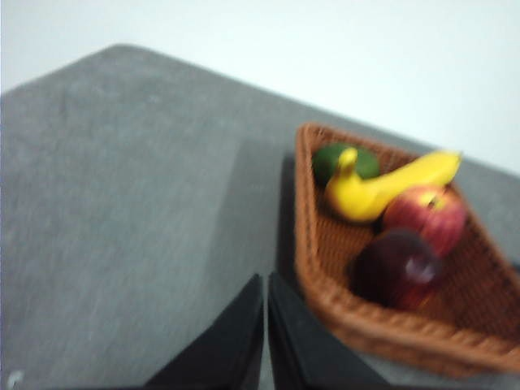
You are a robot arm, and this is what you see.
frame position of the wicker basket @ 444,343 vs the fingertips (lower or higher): lower
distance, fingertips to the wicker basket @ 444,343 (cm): 15.8
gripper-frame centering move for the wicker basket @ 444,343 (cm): right by 10.7 / down by 9.1
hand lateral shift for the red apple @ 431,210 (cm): right by 14.7
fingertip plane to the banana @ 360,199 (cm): 22.7
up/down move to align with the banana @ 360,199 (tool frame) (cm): down by 5.7
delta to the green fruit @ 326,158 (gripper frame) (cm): right by 6.6 / down by 3.3 / forward by 29.3
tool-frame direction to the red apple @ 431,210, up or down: down
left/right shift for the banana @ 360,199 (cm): right by 9.0
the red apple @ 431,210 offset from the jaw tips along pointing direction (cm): 20.2
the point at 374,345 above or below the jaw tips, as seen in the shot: below
